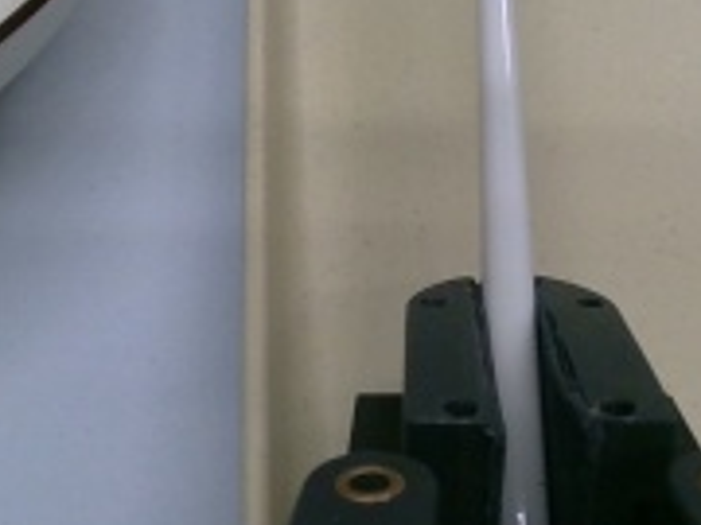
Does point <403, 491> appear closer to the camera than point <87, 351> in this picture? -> yes
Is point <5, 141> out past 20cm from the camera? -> no
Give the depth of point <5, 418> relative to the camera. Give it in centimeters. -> Estimated at 11.0cm.
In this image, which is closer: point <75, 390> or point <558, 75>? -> I'd say point <75, 390>.
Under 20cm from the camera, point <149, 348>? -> yes
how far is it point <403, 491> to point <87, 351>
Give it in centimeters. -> Estimated: 6.3cm.
